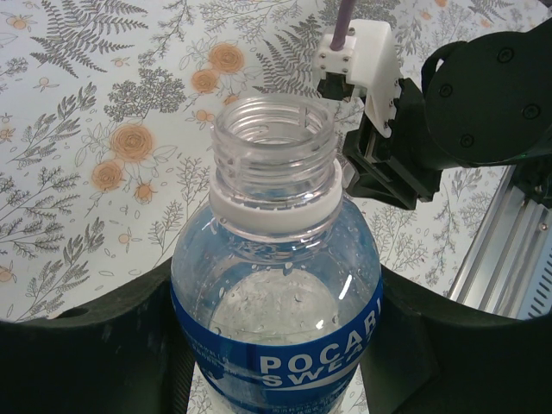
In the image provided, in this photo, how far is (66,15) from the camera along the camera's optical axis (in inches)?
14.01

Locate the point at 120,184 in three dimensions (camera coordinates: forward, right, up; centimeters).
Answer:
(33.0, -15.0, 2.3)

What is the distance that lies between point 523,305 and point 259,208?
468 millimetres

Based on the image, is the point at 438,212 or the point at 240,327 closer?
the point at 240,327

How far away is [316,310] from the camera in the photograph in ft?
0.30

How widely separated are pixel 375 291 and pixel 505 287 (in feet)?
1.36

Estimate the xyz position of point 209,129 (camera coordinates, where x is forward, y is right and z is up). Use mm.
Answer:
(365, -69, 84)

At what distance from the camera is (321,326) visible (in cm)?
8.9

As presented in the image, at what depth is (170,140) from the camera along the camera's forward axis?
35.2 cm

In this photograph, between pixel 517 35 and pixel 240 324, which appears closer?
pixel 240 324

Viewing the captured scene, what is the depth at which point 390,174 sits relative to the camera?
27.4cm

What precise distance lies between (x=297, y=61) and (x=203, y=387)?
0.37 metres

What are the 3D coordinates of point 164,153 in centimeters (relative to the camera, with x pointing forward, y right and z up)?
(34.8, -11.2, 5.5)

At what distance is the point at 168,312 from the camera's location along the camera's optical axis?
0.352 feet

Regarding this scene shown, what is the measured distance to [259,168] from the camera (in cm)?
8.4

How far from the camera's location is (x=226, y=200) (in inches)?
3.58

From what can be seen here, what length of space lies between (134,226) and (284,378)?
0.27 metres

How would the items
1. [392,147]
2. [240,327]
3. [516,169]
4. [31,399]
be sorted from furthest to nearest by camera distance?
[516,169] > [392,147] > [240,327] > [31,399]

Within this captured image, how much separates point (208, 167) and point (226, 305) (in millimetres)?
276

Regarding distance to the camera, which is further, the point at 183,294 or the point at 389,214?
the point at 389,214

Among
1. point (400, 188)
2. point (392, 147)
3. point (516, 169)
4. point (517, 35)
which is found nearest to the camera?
point (517, 35)

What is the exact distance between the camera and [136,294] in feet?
0.32

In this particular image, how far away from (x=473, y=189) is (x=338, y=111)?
8.04 inches
